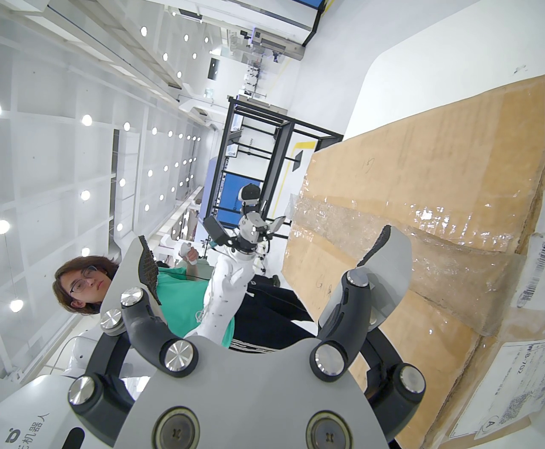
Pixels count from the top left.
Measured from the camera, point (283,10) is 334 cm away.
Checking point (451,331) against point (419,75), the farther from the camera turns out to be point (419,75).
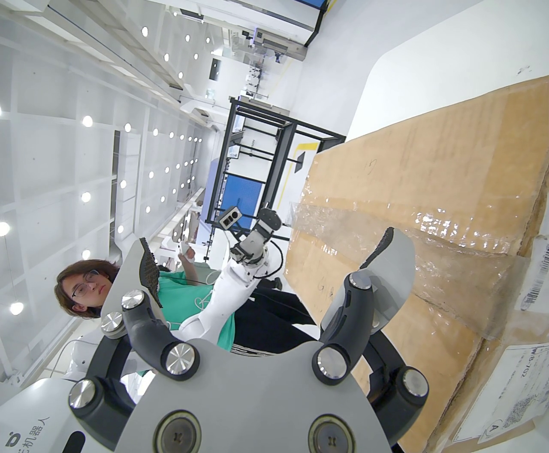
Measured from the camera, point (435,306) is 13 cm away.
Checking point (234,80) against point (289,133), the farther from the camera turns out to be point (234,80).
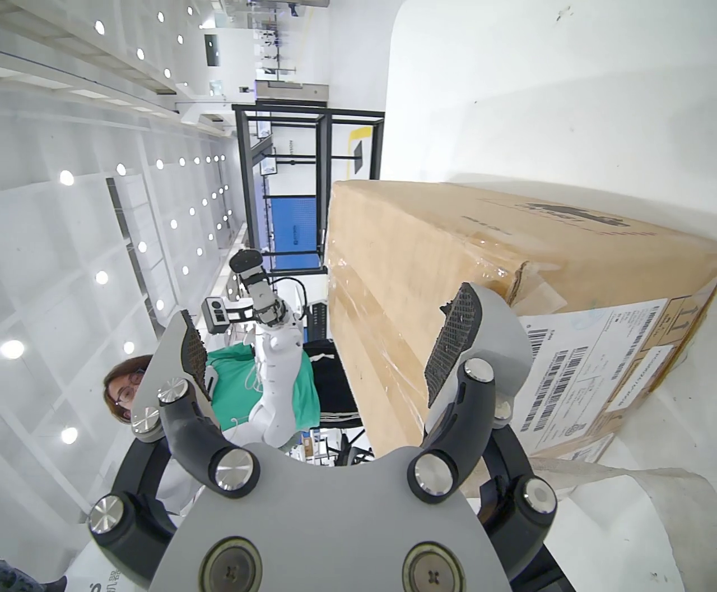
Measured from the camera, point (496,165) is 29 cm away.
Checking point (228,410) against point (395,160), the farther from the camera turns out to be point (228,410).
